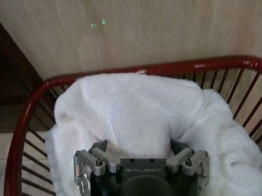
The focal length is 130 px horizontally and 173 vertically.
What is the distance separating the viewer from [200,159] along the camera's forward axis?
0.445 feet

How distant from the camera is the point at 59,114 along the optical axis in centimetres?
21.8

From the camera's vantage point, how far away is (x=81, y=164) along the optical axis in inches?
5.59

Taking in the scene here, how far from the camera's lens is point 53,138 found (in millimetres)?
212
